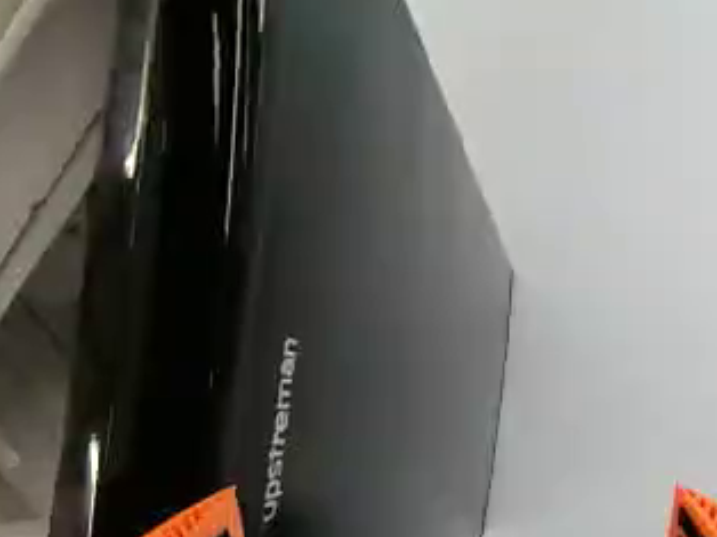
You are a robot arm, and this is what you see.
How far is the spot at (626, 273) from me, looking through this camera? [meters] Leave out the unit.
0.844

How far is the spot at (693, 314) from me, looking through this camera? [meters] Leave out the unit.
0.791

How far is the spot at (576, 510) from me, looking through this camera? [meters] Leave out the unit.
0.775

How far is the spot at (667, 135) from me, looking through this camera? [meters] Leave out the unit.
0.873

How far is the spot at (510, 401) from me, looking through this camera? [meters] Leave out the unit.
0.852

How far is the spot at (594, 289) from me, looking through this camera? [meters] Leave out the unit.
0.856

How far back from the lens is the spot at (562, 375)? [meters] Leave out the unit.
0.837

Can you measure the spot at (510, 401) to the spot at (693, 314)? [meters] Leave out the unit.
0.319

